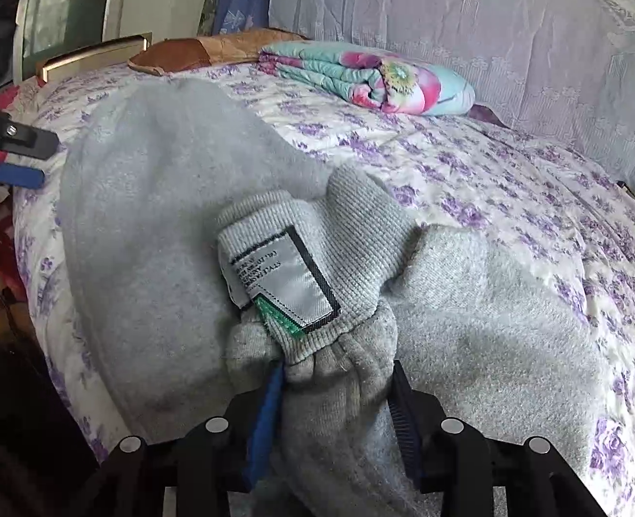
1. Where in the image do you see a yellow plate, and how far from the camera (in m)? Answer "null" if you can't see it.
null
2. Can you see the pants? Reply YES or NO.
YES
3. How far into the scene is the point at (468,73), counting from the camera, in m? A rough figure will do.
0.69 m from the camera.
